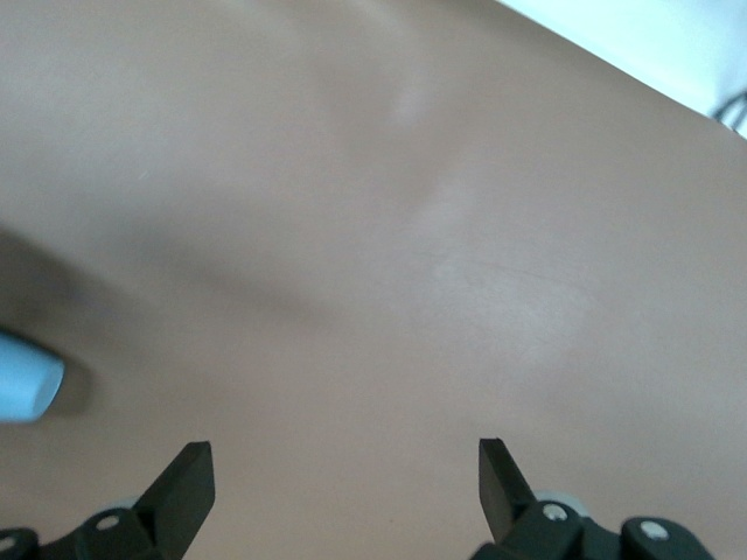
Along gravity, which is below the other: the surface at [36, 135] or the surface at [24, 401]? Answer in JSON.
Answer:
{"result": "surface at [36, 135]"}
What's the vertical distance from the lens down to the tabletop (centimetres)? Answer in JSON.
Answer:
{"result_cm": 44.2}
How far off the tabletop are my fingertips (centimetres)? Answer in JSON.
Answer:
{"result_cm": 28.4}
